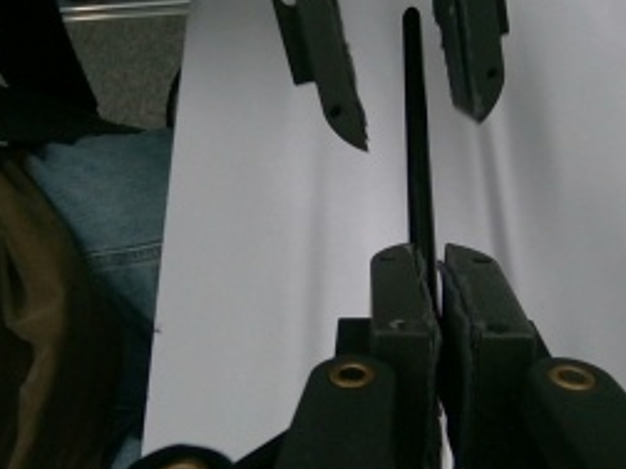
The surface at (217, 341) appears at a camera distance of 21.8 cm.
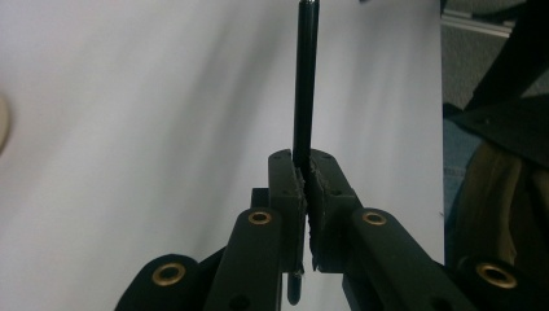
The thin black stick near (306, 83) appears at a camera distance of 9.5 cm.
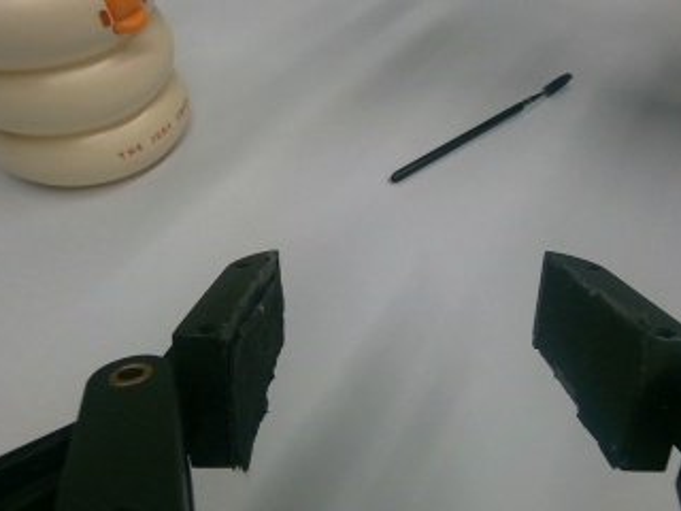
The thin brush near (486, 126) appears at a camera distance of 28.6 cm.
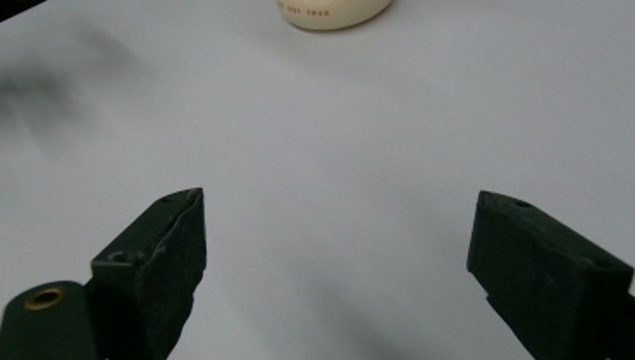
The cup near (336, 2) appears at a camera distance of 27.7 cm.
